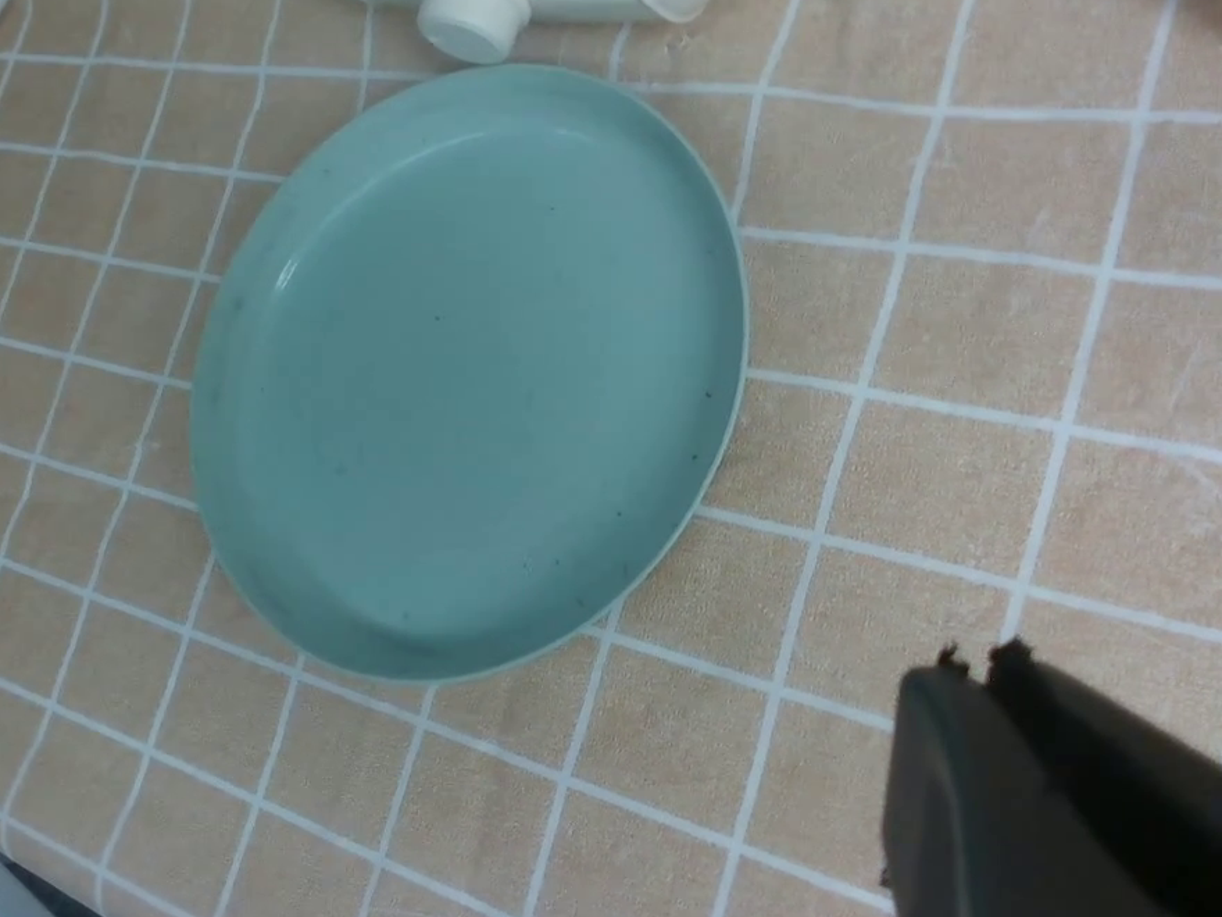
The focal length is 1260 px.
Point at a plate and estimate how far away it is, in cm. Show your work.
Pixel: (464, 399)
Edges: (287, 637), (651, 110)
Size in pixels = √((651 - 287)² + (637 - 110)²) = 640 px
True size ≈ 18.8 cm
Depth = focal length × true size / size in pixels = 1260 × 18.8 / 640 = 37.0 cm
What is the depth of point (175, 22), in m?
0.491
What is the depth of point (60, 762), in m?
0.432
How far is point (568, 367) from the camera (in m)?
0.369
